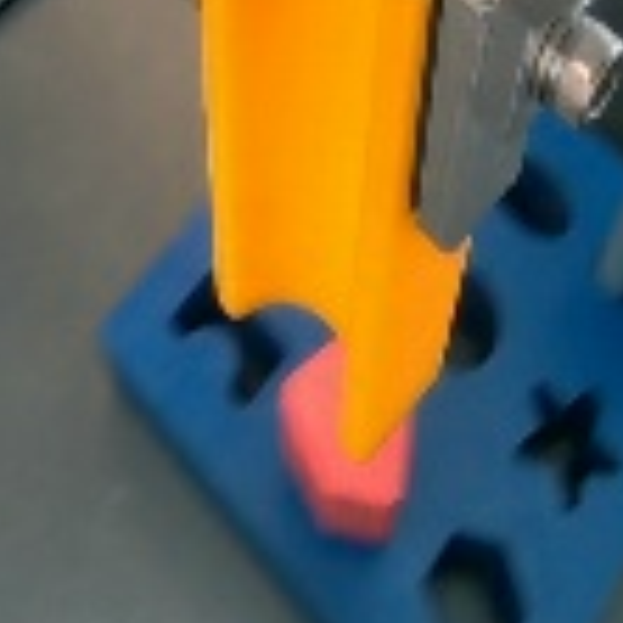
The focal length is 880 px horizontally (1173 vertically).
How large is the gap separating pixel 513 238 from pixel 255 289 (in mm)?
254

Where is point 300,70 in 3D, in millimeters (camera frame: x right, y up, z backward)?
(-2, 34, -163)

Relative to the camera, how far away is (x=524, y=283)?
1.388 feet

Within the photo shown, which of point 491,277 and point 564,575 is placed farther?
point 491,277

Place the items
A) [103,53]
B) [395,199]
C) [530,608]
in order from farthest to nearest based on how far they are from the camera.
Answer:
1. [103,53]
2. [530,608]
3. [395,199]

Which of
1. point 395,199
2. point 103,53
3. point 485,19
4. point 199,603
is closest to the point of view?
point 485,19

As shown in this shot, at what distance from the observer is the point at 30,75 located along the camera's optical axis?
0.520m

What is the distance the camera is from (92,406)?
0.453m

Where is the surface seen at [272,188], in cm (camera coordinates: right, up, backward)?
(-0.8, 2.0, -18.4)

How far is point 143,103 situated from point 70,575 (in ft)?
0.685

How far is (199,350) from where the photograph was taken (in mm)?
410

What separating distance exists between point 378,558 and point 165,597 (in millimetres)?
110

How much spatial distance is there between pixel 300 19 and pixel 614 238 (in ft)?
0.933

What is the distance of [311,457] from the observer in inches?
13.50

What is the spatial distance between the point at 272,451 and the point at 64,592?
11.7cm

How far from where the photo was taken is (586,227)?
0.434 metres

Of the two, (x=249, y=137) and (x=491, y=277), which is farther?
(x=491, y=277)

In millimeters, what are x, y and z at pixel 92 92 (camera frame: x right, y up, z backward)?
(-131, 98, -517)

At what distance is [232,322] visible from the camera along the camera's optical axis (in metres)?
0.451

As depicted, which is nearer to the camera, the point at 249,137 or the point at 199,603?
the point at 249,137

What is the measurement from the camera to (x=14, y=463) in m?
0.443

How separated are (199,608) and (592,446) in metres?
0.191

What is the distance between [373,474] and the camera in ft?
1.111
